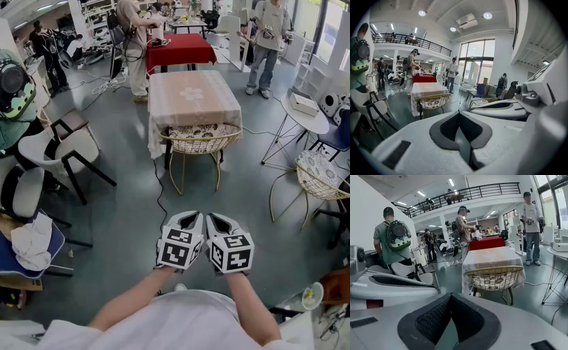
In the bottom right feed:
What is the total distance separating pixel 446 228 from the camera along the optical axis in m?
4.515

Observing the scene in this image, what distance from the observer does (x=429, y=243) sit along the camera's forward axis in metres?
3.326

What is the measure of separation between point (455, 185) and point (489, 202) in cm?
252.6

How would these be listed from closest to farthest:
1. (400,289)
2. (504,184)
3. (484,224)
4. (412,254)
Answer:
(400,289), (412,254), (504,184), (484,224)

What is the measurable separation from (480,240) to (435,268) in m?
1.776

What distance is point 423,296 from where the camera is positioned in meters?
0.080

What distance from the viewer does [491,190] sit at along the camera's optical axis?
3.790 meters

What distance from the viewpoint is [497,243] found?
1677mm

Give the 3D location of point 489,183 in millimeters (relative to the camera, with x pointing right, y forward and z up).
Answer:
(1970, 3694, 4677)

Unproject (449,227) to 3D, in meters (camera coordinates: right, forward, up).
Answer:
(-0.526, 4.496, 2.005)

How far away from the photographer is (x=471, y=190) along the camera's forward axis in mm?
3953

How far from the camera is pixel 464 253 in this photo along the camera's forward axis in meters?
2.015

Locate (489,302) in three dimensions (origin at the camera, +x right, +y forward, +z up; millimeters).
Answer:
(32, 85, -42)

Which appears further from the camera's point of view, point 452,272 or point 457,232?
point 452,272

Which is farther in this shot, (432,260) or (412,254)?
(432,260)

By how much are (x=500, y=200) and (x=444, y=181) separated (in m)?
3.662

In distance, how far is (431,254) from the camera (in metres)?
3.517

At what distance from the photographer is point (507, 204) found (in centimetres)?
416.3

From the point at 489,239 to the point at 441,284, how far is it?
4.807 feet

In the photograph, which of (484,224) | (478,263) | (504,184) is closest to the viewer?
(478,263)

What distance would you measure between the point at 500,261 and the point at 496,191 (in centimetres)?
538.6

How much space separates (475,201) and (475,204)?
19.7 cm

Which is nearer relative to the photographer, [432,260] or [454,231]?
[454,231]
